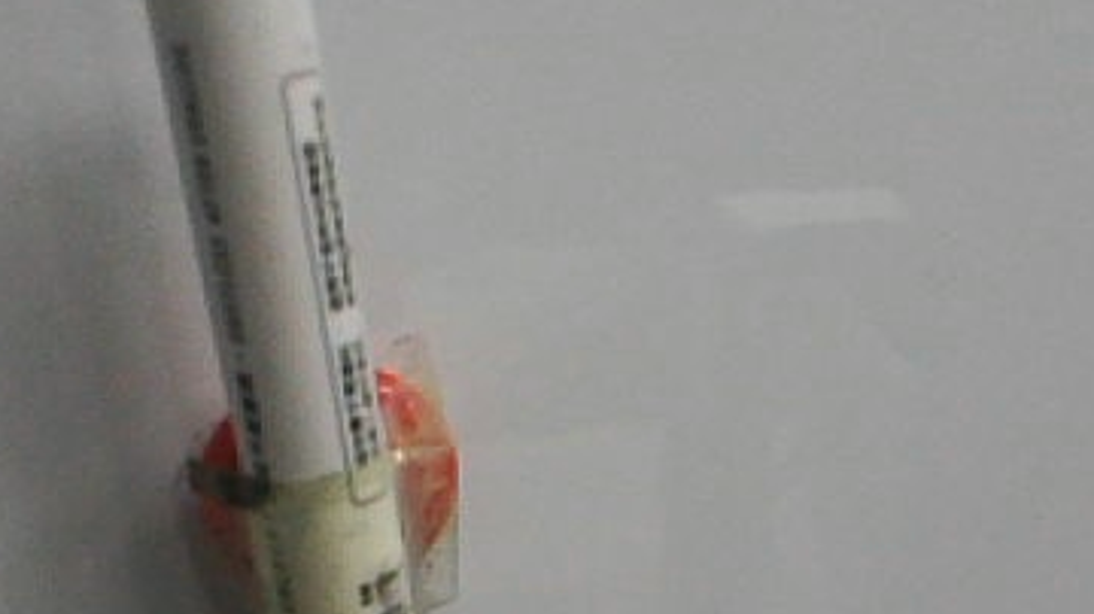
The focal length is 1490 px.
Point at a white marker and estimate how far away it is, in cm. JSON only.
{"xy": [287, 375], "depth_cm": 14.9}
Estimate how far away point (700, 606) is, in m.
0.213
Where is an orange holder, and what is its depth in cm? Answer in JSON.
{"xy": [408, 451], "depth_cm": 16.8}
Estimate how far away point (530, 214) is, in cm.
18.7
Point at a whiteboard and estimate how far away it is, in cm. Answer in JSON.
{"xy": [1062, 223], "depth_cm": 22.4}
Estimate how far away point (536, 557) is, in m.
0.200
